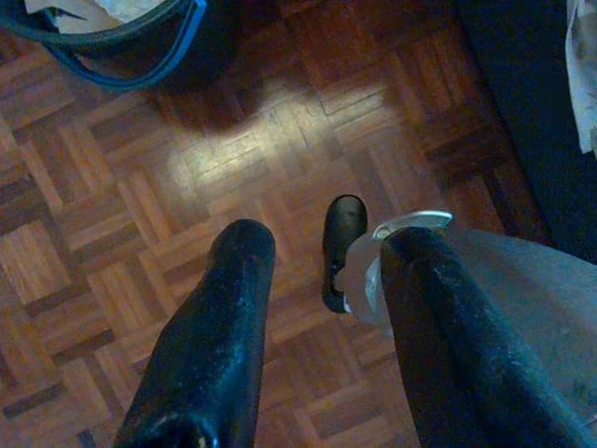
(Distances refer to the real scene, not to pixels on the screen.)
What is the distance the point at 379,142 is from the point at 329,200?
128 mm

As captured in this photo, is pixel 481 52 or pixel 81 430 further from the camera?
pixel 81 430

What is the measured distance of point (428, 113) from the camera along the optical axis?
0.63m

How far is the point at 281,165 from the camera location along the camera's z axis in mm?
642

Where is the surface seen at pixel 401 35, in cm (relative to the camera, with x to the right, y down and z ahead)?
(17.3, -31.1, 62.1)

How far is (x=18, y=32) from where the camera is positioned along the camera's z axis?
368 mm

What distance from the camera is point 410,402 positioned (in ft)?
0.26

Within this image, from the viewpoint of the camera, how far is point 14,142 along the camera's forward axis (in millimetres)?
648

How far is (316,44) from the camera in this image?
0.62 m

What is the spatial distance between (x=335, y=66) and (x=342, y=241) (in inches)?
11.43

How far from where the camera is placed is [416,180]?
25.23 inches

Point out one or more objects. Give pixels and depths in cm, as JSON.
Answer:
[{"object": "wood parquet floor", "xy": [139, 188], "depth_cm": 65.1}]

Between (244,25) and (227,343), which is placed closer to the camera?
(227,343)

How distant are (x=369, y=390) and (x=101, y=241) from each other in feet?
1.78

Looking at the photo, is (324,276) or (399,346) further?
(324,276)

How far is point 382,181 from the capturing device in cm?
64.1

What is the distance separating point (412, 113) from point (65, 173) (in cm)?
60.2

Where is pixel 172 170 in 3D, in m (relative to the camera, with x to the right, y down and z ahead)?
(-0.215, -0.091, 0.647)
